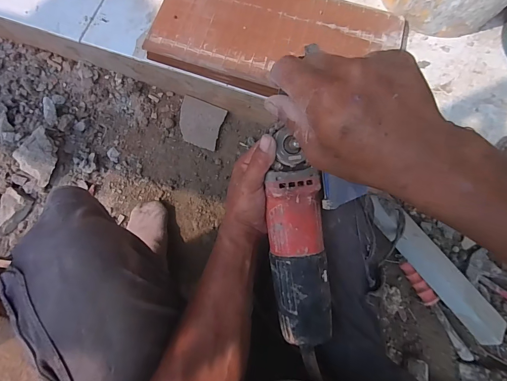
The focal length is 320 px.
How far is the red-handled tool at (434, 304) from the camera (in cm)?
64.7
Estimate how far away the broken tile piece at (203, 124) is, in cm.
77.3
